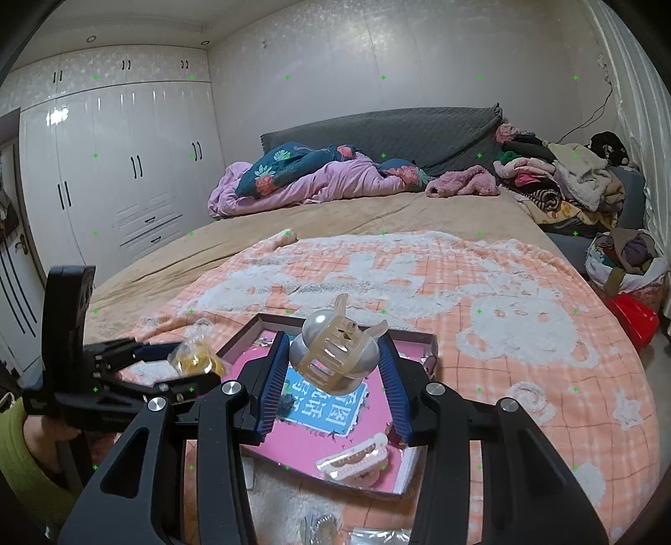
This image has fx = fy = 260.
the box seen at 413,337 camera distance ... 35 centimetres
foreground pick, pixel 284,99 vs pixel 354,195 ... pixel 354,195
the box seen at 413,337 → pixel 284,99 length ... 262 centimetres
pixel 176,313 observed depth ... 51 centimetres
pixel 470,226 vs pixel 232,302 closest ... pixel 232,302
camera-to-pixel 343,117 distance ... 198 centimetres
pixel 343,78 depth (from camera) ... 183 centimetres
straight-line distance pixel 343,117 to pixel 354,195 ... 106 centimetres
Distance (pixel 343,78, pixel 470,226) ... 195 centimetres
